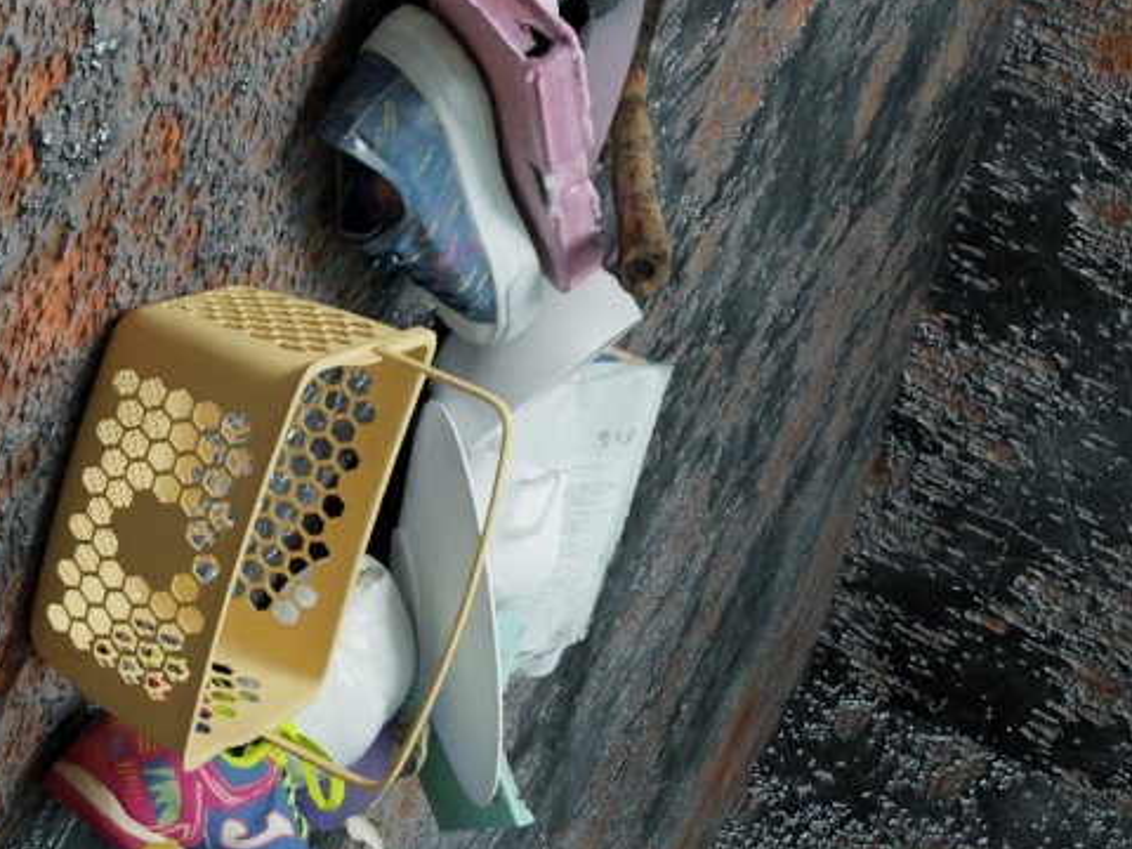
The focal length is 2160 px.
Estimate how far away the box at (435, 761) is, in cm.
137.7
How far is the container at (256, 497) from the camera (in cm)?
90.4
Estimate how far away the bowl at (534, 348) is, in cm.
125.5
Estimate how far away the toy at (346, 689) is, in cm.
119.5
